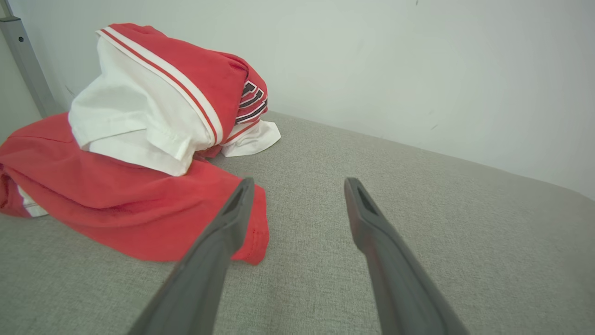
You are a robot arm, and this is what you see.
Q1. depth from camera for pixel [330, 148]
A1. 13.9 inches

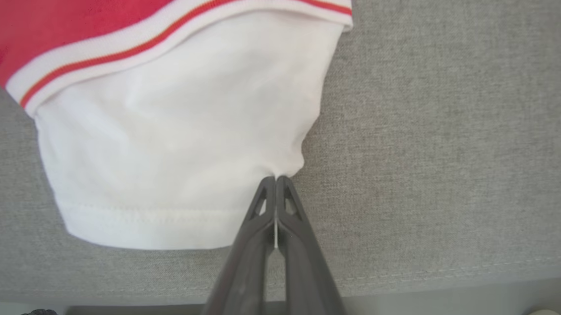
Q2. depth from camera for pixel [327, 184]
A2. 4.5 inches

